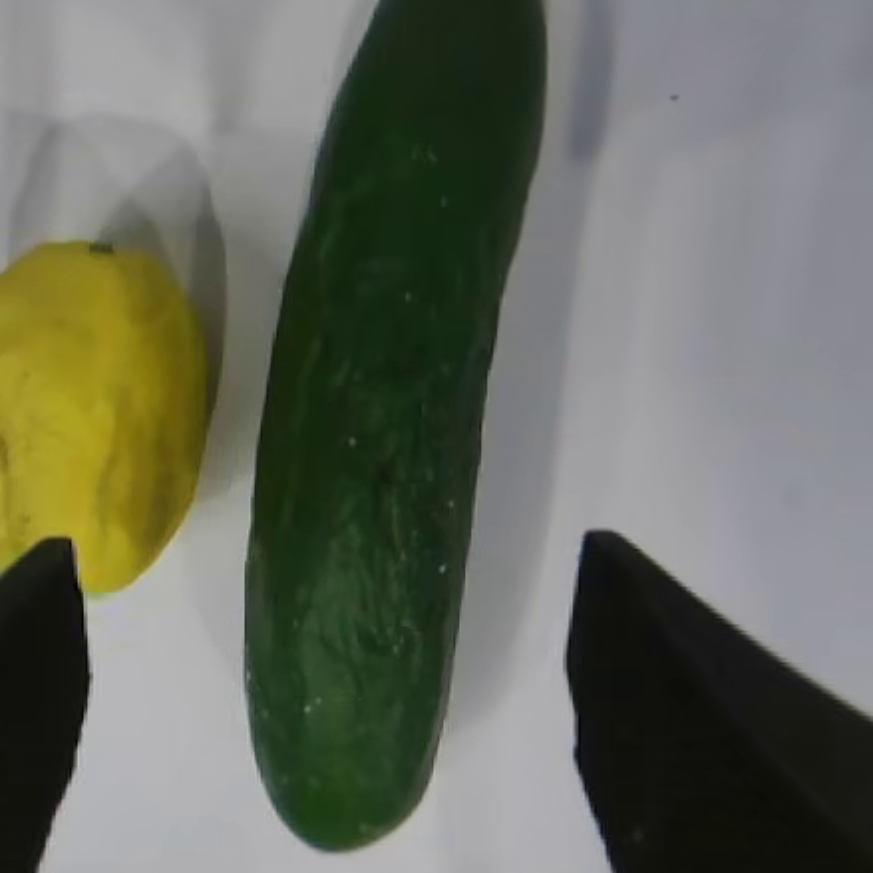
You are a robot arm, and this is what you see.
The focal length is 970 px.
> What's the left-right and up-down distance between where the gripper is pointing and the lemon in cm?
left 4.0 / up 0.3
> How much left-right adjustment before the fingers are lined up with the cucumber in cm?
right 1.2
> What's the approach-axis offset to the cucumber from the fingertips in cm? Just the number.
4.3
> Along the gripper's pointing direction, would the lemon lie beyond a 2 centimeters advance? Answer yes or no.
Yes.
